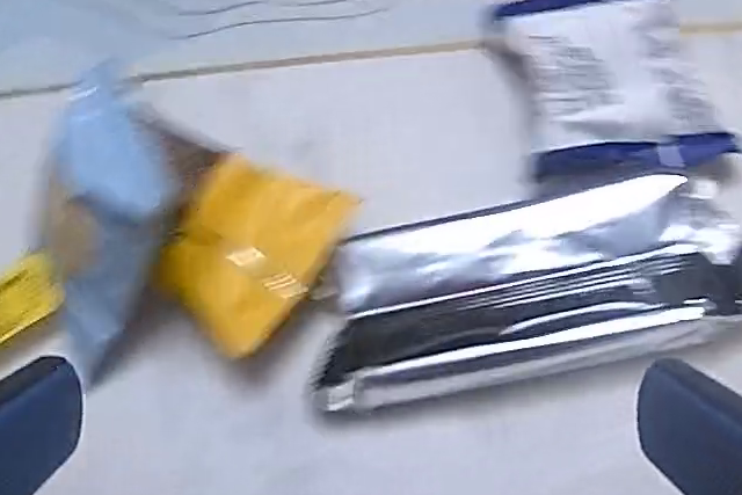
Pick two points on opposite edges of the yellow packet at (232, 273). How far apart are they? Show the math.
Physical size: about 5.4 cm
Endpoints: (201, 331), (289, 174)
Size in the image = sqrt((289 - 201)^2 + (331 - 174)^2) = 180 px
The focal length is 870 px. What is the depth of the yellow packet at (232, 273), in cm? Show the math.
Depth = focal length * physical size / size in the image = 870 * 5.4 / 180 = 26.1 cm
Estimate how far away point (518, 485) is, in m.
0.21
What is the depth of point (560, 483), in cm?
20.7
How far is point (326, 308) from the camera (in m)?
0.25
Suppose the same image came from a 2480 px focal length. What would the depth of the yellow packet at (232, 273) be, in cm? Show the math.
Depth = focal length * physical size / size in the image = 2480 * 5.4 / 180 = 74.4 cm
